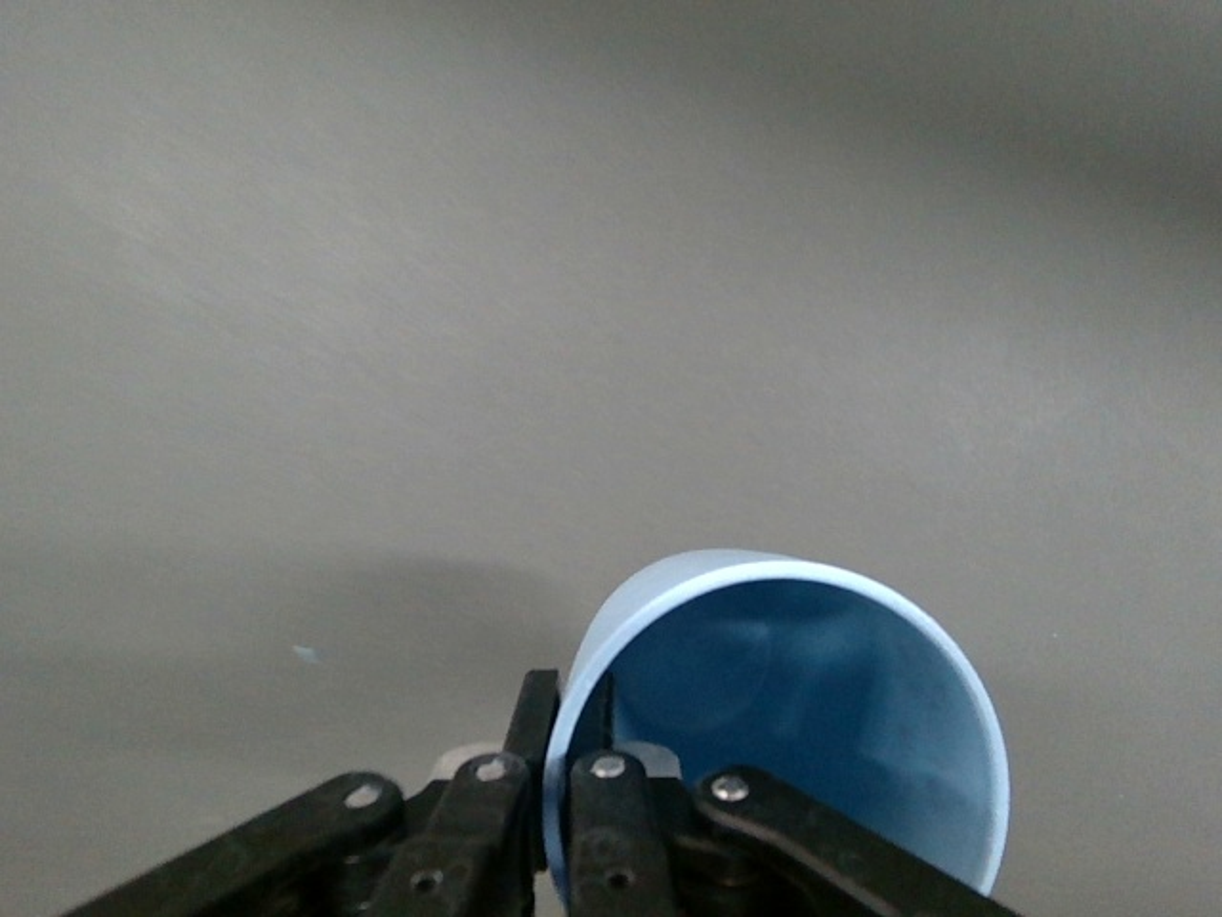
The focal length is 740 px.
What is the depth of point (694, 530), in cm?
32.7
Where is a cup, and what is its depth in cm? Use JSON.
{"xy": [802, 709], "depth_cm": 21.7}
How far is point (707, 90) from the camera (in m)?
0.326
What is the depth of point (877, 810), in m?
0.174
